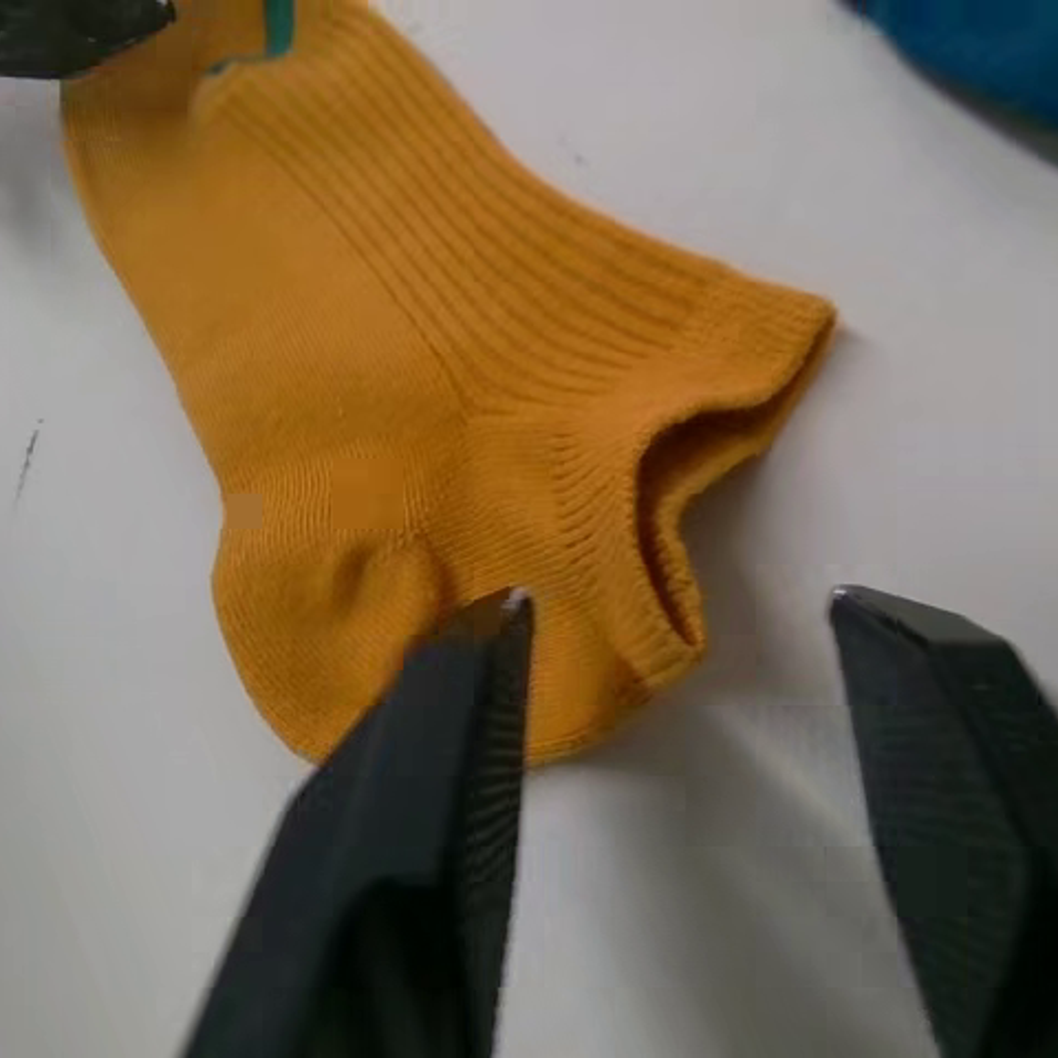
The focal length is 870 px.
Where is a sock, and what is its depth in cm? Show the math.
Pixel: (461, 386)
Endpoints: (221, 623), (516, 163)
Apparent size = sqrt((516 - 221)^2 + (623 - 163)^2) = 546 px
Actual size: about 9.3 cm
Distance from the camera = focal length * actual size / apparent size = 870 * 9.3 / 546 = 14.8 cm
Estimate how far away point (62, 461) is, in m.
0.177
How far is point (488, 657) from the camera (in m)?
0.074
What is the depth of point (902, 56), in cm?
13.2
